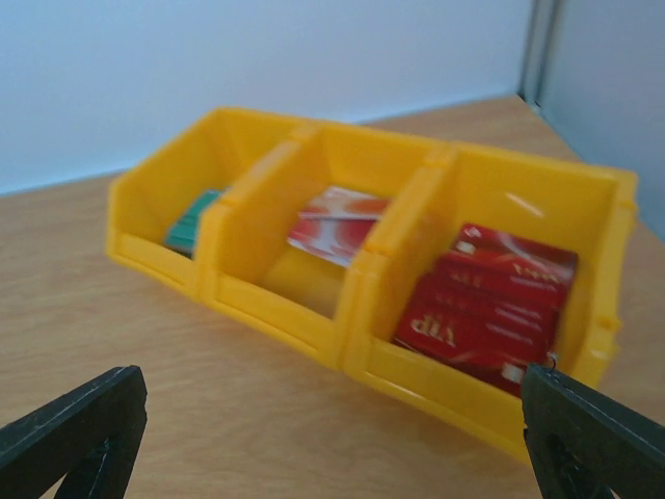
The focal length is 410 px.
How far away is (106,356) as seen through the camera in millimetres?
312

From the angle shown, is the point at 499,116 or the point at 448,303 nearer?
the point at 448,303

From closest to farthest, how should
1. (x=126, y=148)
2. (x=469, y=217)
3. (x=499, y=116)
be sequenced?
(x=469, y=217)
(x=499, y=116)
(x=126, y=148)

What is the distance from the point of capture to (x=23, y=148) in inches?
20.13

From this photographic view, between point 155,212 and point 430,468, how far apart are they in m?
0.293

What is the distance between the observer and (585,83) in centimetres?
41.7

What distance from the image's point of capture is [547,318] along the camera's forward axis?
9.85 inches

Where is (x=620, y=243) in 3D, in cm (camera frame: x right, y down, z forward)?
(16.1, -0.2, 22.3)

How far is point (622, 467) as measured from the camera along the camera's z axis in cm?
6.3

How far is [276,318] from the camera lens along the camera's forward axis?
0.263 metres

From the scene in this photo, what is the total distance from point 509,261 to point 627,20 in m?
0.251

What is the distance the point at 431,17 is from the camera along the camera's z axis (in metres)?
0.456

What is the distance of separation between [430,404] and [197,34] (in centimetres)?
43.7

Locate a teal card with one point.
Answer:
(192, 224)

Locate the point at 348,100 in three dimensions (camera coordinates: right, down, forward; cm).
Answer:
(2.4, -18.4, 51.3)

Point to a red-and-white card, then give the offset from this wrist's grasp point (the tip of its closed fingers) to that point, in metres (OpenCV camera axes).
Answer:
(338, 224), offset (0.006, -0.052, 0.240)

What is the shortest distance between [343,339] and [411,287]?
0.069 metres

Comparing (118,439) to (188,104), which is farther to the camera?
(188,104)

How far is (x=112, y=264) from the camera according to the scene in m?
0.389
